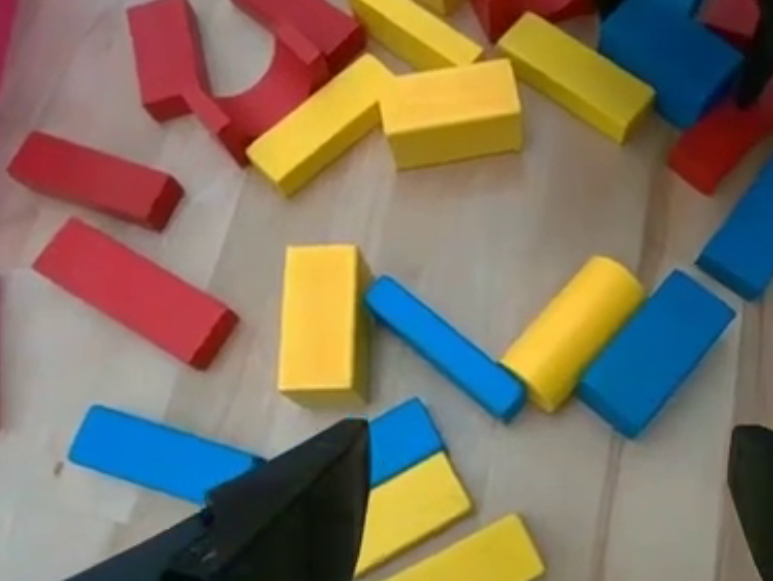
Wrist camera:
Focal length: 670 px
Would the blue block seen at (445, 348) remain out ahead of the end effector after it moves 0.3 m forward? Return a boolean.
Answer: false
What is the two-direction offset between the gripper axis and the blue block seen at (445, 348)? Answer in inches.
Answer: To line the gripper up with the blue block seen at (445, 348) in its own frame, it should move 1.1 in left and 1.4 in down.
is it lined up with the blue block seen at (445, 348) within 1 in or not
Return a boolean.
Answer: false
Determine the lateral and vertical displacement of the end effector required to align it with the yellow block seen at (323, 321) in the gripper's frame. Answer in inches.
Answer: To line the gripper up with the yellow block seen at (323, 321) in its own frame, it should move 3.0 in left and 1.0 in down.
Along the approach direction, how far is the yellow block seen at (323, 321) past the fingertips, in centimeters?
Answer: Ignoring sideways offset, the yellow block seen at (323, 321) is ahead of the fingertips along the tool axis by 15.7 cm.
